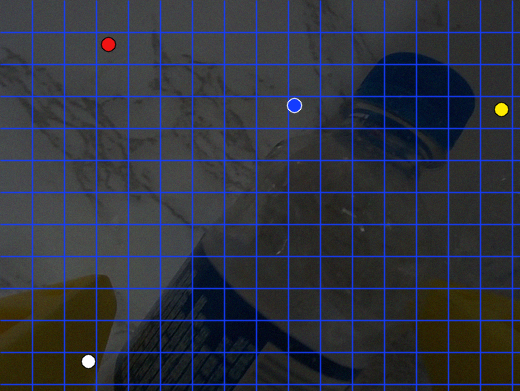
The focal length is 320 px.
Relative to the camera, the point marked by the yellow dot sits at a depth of 0.115 m.
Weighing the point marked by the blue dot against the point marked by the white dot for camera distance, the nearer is the point marked by the white dot.
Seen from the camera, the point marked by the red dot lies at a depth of 0.104 m.
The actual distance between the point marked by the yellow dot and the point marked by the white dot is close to 0.157 m.
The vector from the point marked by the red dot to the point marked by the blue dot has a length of 0.065 m.
